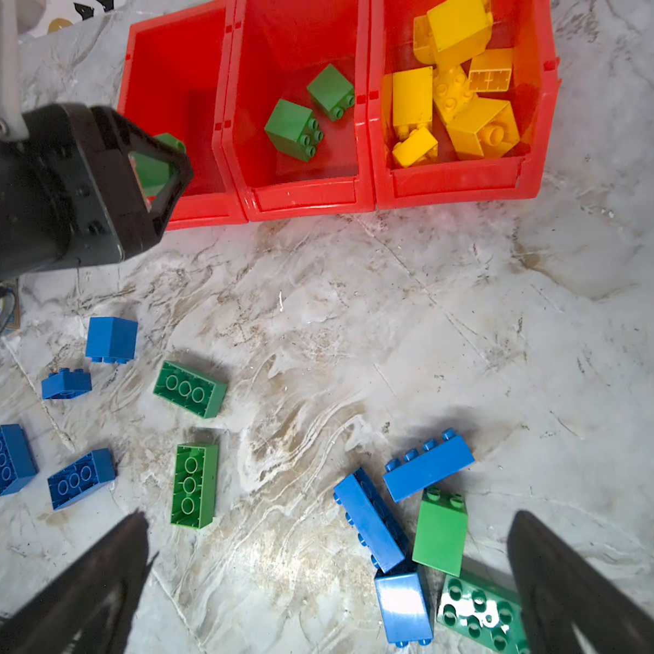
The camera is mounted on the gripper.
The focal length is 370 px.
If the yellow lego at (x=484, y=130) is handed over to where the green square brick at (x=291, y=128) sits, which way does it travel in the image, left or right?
left
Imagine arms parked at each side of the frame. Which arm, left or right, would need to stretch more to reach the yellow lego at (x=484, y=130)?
left
